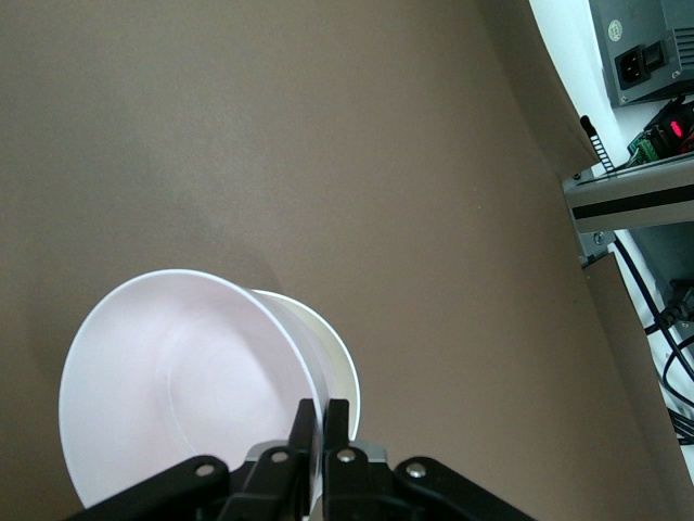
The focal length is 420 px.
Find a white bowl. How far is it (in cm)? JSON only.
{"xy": [189, 364], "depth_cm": 19.4}
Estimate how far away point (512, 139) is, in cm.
33.7
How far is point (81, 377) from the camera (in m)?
0.16
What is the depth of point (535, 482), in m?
0.33
